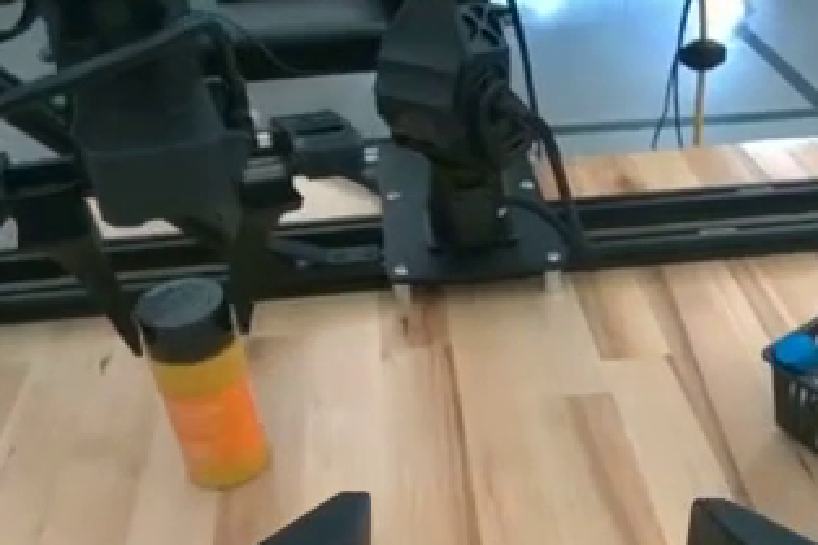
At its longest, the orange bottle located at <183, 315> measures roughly 0.114m.
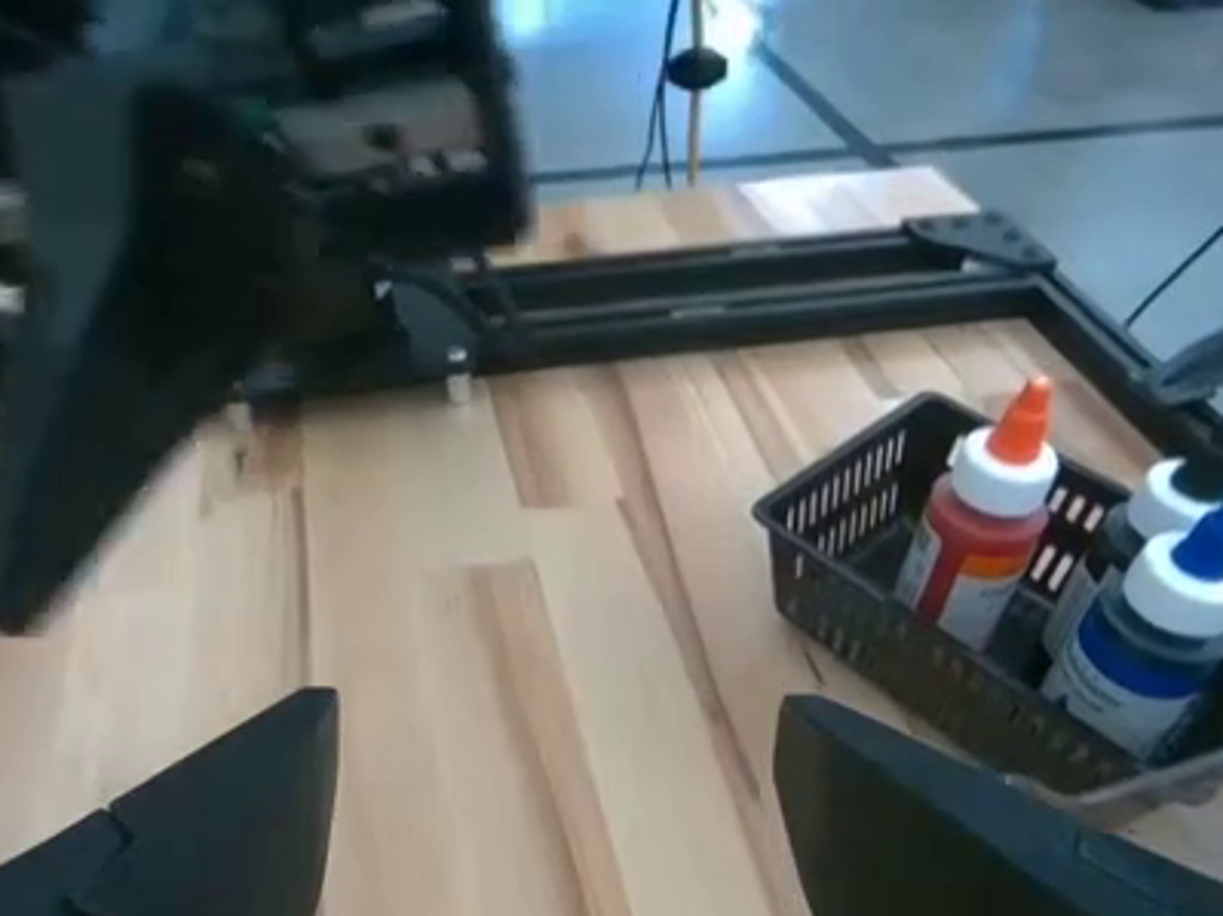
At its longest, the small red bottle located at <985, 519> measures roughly 0.085m.
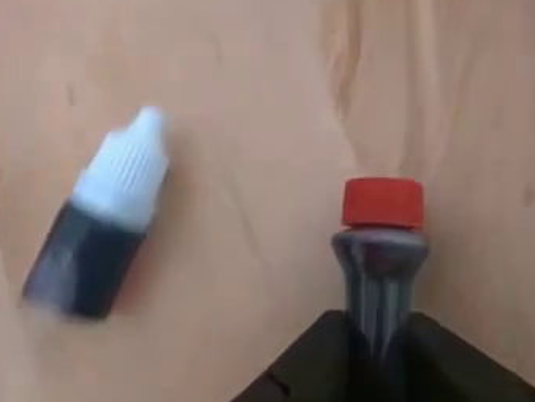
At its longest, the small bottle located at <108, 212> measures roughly 0.049m.
